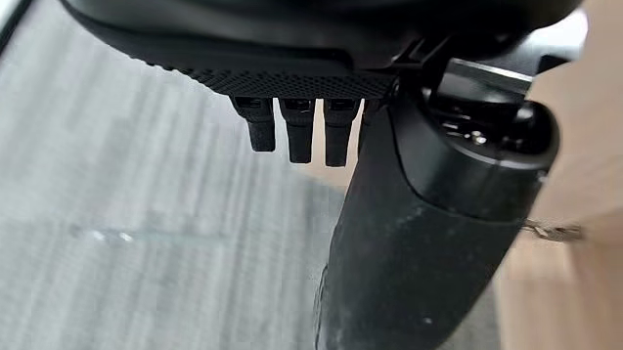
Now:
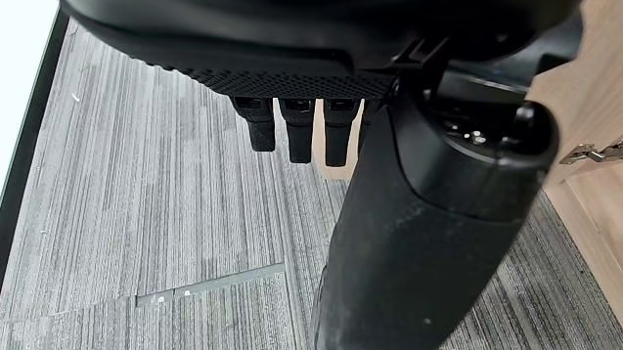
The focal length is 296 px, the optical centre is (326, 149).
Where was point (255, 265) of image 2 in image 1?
[203, 232]
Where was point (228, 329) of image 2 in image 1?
[158, 284]
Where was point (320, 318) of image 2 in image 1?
on the gripper
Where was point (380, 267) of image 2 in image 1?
on the gripper
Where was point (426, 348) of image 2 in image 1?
on the gripper
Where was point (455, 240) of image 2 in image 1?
on the gripper
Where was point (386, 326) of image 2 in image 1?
on the gripper
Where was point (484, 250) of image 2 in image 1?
on the gripper
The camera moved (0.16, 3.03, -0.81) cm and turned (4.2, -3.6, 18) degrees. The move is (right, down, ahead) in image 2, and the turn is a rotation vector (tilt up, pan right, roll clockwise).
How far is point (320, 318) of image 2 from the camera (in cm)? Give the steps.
In image 1: it moves with the camera, so can't triangulate
Depth ≈ 9.8 cm
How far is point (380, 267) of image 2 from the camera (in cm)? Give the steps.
In image 1: it moves with the camera, so can't triangulate
Depth ≈ 7.1 cm
